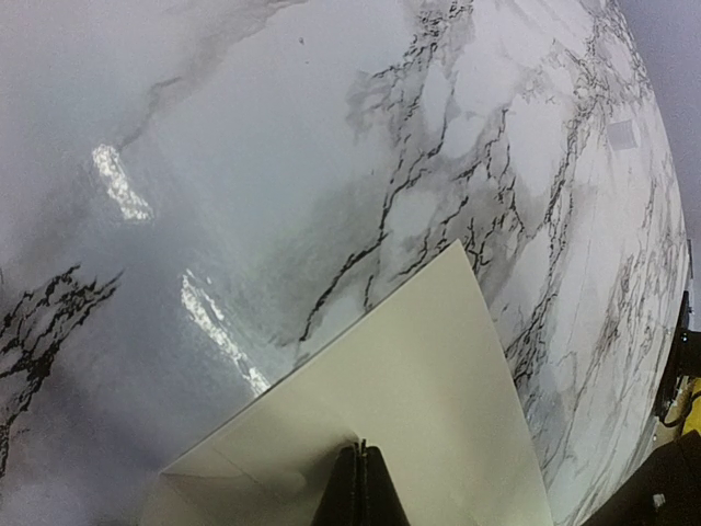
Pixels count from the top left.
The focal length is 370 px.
For this image, is pixel (592, 167) less than 0.082 meters away from the camera?
nope
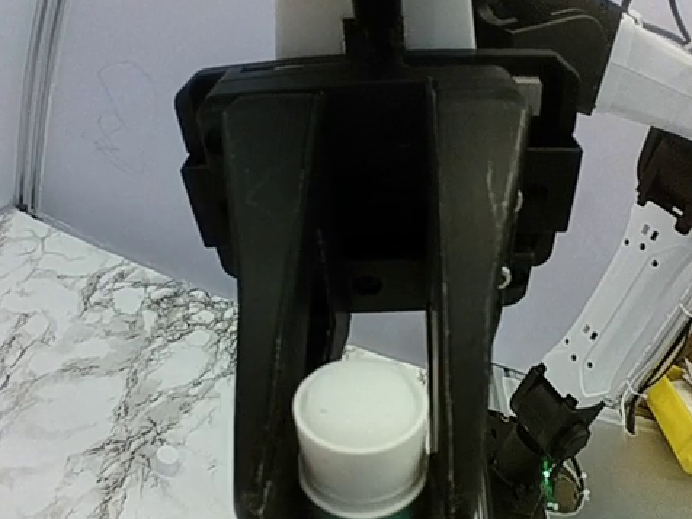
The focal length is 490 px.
For this image, is pixel (496, 128) less than 0.06 meters away from the camera?
nope
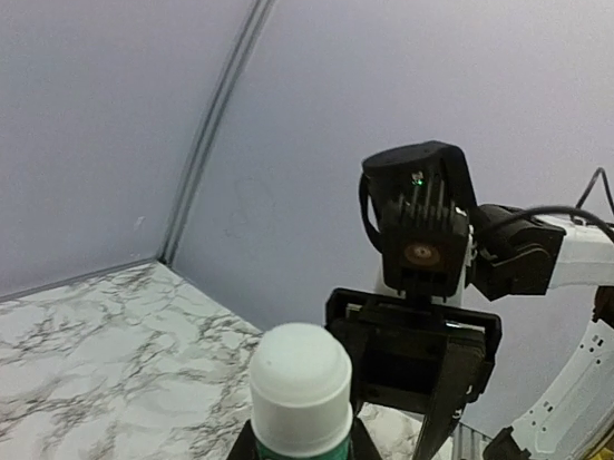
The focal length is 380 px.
For this image, is pixel (1, 253) less than 0.2 meters away from the camera?
nope
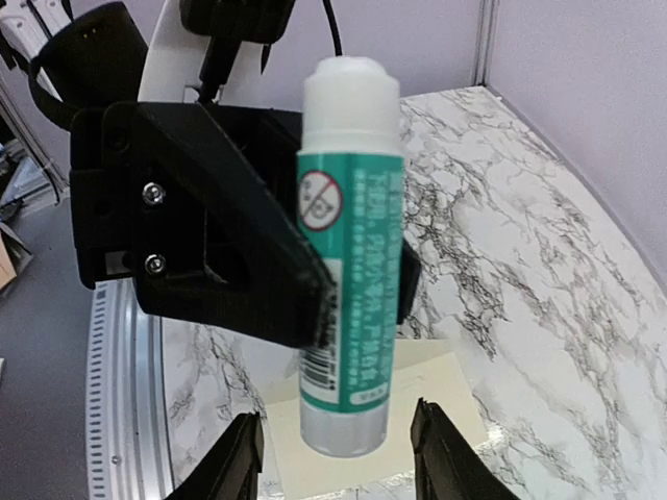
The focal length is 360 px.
For this image, is pixel (507, 454) less than 0.6 meters away from the camera?
yep
